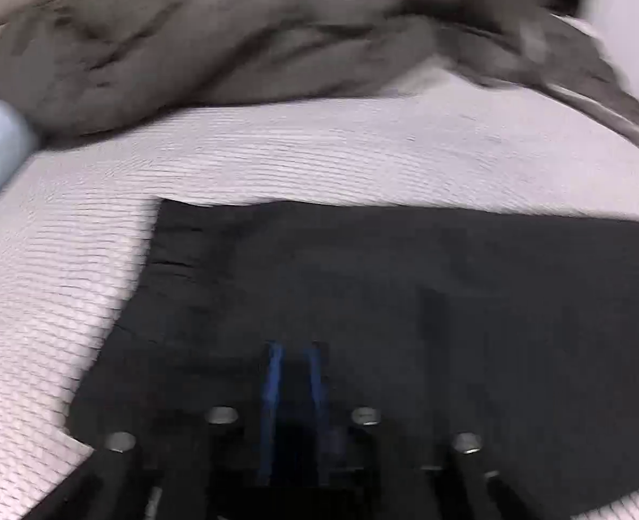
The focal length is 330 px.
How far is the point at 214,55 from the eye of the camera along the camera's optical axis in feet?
1.078

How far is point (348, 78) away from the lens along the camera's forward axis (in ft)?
1.295

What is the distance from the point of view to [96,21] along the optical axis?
28.9cm

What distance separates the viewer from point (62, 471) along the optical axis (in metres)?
0.111

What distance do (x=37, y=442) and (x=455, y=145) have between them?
468 mm

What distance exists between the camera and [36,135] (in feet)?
1.096

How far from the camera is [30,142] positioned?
33.1cm

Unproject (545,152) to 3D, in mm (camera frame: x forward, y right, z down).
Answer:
(384, 330, -158)

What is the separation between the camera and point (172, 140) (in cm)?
32.6

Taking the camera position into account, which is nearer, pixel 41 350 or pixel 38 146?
pixel 41 350

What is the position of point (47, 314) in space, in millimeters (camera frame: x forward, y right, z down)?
(177, -193, 37)

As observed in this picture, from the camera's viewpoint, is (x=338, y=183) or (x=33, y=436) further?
(x=338, y=183)

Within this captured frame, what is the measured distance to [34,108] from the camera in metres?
0.304

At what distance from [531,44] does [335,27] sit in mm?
483

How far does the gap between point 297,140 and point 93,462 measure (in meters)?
0.323

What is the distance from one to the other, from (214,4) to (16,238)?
1.136 ft

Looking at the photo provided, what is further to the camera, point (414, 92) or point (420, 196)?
point (414, 92)

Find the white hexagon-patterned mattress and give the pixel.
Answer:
(8,331)
